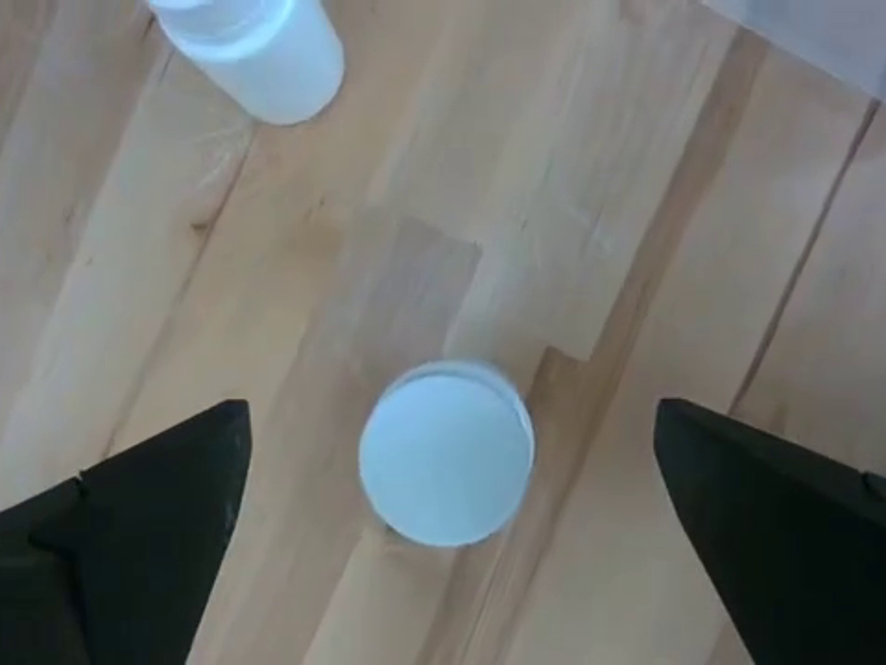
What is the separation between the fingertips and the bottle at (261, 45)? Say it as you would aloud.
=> One hundred thirteen millimetres.
